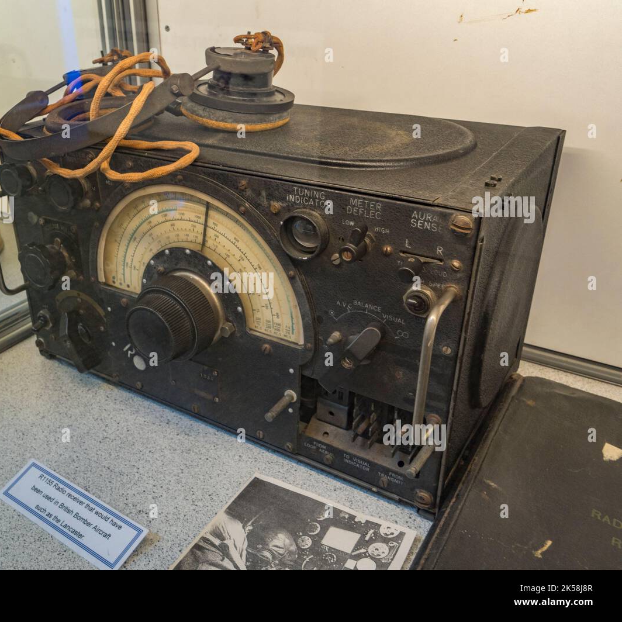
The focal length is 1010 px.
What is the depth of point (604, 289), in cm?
92.0
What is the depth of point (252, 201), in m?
0.749
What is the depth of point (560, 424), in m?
0.839
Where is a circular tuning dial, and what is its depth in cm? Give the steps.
Pixel: (173, 318)
Edge pixels: (130, 337), (212, 302)
Size in the image = √((212 − 130)² + (337 − 302)²) = 89 px
Real size ≈ 7.0 cm
Distance = focal length × real size / size in the image = 1010 × 7.0 / 89 = 79.4 cm
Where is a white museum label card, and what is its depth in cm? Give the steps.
Pixel: (72, 516)
Edge pixels: (10, 480), (130, 551)
Size in the image = √((130 − 10)² + (551 − 480)²) = 139 px
Real size ≈ 10.8 cm
Distance = focal length × real size / size in the image = 1010 × 10.8 / 139 = 78.5 cm
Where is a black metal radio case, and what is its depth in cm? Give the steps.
Pixel: (331, 291)
Edge pixels: (23, 265), (532, 291)
Size in the image = √((532 − 23)² + (291 − 265)²) = 510 px
Real size ≈ 39.4 cm
Distance = focal length × real size / size in the image = 1010 × 39.4 / 510 = 78.0 cm
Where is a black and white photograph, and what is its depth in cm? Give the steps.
Pixel: (293, 535)
Edge pixels: (201, 533), (411, 540)
Size in the image = √((411 − 201)² + (540 − 533)²) = 210 px
Real size ≈ 15.7 cm
Distance = focal length × real size / size in the image = 1010 × 15.7 / 210 = 75.5 cm
